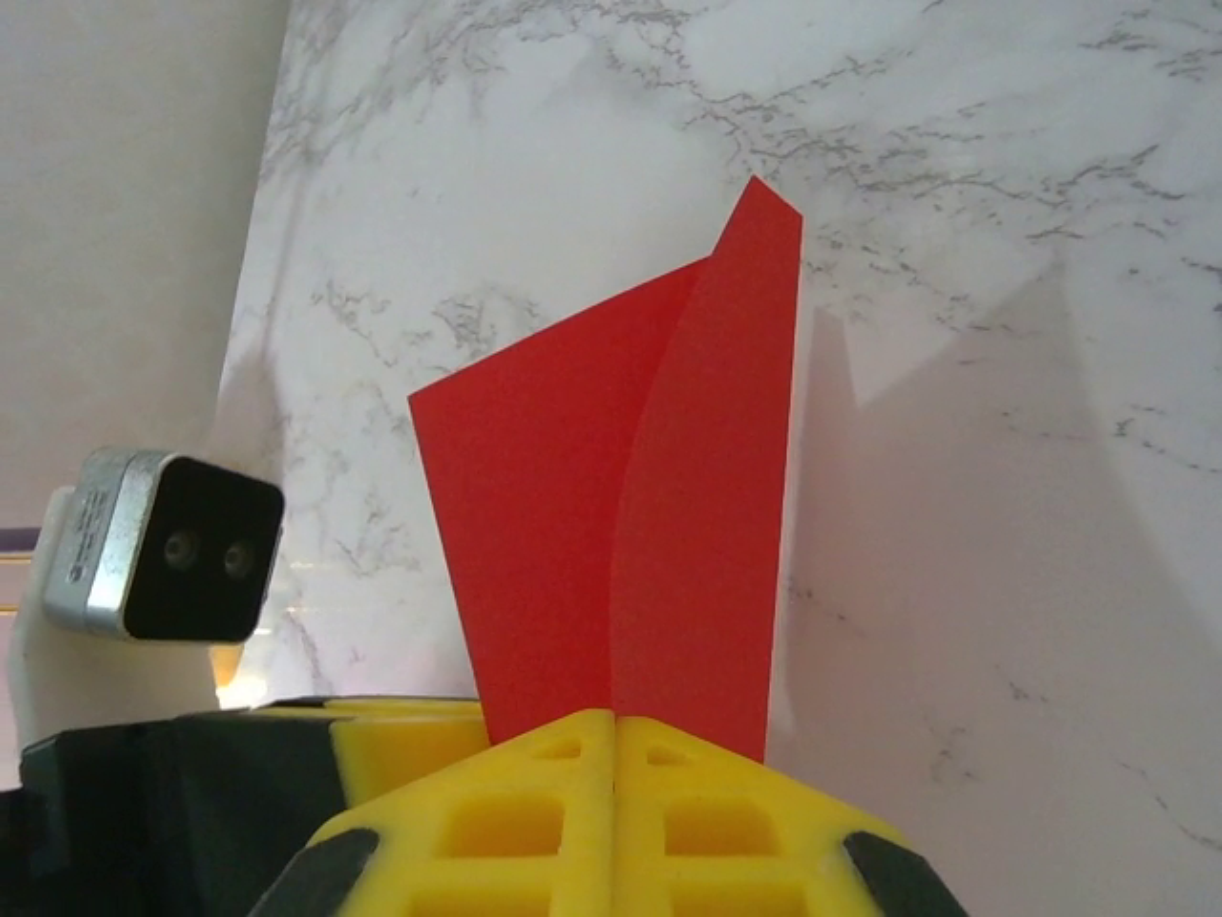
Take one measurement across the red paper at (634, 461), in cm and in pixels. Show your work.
Physical span ≈ 6.8 cm
Endpoints: (421, 447), (783, 471)
Apparent span = √((783 − 421)² + (471 − 447)²) = 363 px
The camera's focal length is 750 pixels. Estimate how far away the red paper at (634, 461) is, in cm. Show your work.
Depth = focal length × physical span / apparent span = 750 × 6.8 / 363 = 14.0 cm
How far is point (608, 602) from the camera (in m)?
0.13
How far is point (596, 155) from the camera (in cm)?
24.8
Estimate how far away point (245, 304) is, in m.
0.50
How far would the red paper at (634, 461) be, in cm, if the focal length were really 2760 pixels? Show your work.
Depth = focal length × physical span / apparent span = 2760 × 6.8 / 363 = 51.7 cm
